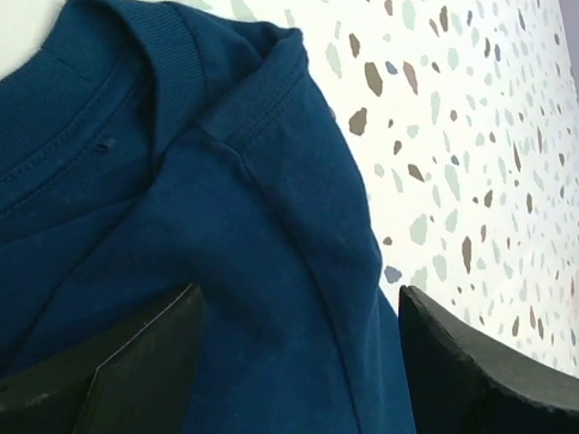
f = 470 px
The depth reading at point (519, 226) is 372 mm.
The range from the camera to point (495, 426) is 65 mm.
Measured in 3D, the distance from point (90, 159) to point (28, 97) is 21 mm.
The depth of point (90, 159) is 133 mm.
